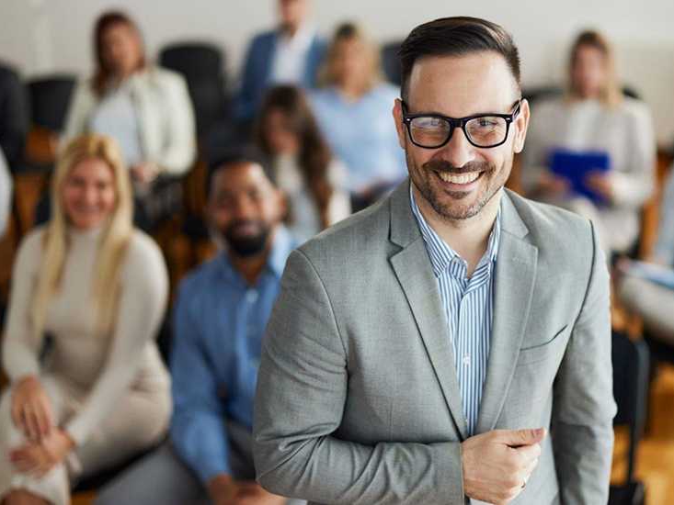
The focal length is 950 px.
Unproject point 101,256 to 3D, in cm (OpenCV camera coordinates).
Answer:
(-75, 1, 309)

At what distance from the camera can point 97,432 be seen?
9.67 feet

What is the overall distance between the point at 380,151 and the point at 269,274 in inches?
85.4

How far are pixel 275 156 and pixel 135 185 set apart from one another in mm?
890

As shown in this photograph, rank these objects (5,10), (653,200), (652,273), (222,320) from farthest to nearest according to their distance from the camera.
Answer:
(5,10)
(653,200)
(652,273)
(222,320)

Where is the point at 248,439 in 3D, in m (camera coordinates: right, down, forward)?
(-0.25, 0.52, 2.66)

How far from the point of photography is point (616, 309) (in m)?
3.98

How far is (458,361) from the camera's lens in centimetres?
147

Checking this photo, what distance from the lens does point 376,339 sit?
1397 millimetres

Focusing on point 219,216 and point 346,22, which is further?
point 346,22

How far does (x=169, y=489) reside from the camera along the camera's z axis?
2.61 meters

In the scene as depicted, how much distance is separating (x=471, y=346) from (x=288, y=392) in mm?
293

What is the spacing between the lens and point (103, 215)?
317cm

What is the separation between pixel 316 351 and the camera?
1389mm

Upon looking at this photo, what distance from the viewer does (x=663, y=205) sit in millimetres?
3840

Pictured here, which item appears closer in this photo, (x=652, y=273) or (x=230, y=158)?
(x=230, y=158)

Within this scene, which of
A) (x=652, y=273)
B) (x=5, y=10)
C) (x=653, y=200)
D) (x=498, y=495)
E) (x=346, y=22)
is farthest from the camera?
(x=5, y=10)

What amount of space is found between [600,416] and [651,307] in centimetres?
212

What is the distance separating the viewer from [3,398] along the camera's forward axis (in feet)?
10.00

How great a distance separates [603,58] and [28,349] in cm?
289

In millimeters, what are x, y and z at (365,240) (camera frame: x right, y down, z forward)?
(43, -18, 1411)

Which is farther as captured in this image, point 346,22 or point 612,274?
point 346,22

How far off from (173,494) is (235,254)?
2.34 ft
